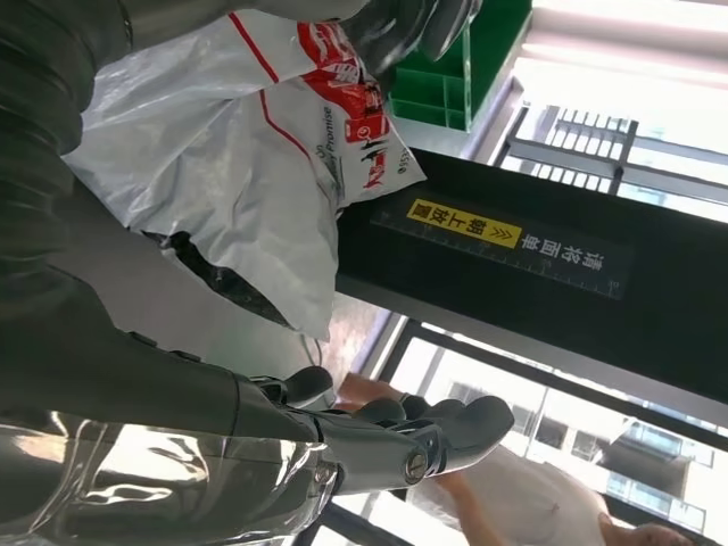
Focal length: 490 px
Operator: Compute the depth of pixel (x=414, y=189) in camera coordinates.
Robot: 400 mm.
Operator: Find which of pixel (x=701, y=61) and pixel (x=552, y=338) lies farther from the camera.
Robot: It's pixel (x=701, y=61).
Operator: Determine the distance from pixel (x=647, y=357) to pixel (x=423, y=353).
Robot: That's roughly 2448 mm.
Operator: What's the camera depth reading for pixel (x=487, y=258)?
Robot: Roughly 353 mm from the viewpoint.
Operator: Pixel (x=414, y=189) and pixel (x=663, y=389): distance?
Robot: Somewhere around 230 mm.
Operator: Is pixel (x=423, y=353) located more distant from the camera compared to pixel (x=647, y=357)?
Robot: Yes.
Operator: Report the depth value at pixel (x=663, y=389).
Robot: That's 289 mm.
